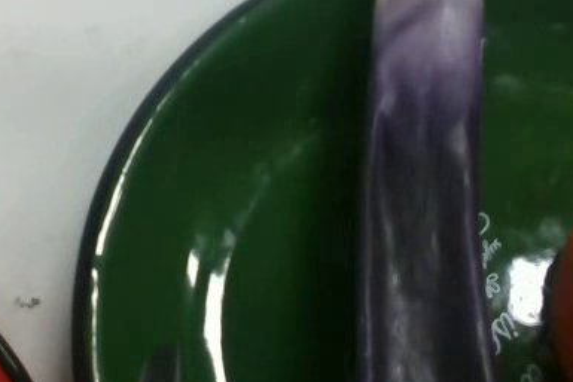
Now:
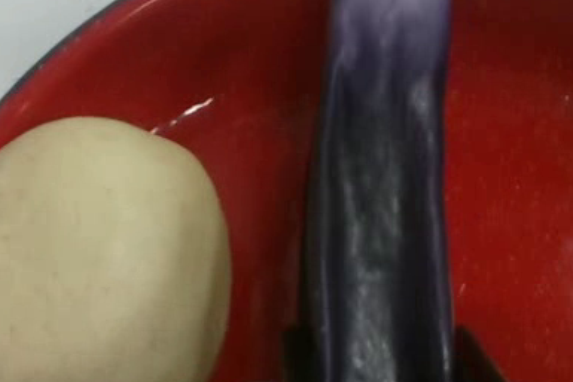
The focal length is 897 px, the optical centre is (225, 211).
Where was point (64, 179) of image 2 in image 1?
out of view
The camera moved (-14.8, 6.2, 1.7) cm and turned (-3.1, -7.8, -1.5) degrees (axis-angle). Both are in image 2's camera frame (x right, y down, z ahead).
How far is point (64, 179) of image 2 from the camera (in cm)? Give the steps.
In image 1: out of view, so can't triangulate
Estimated depth ≈ 19.3 cm
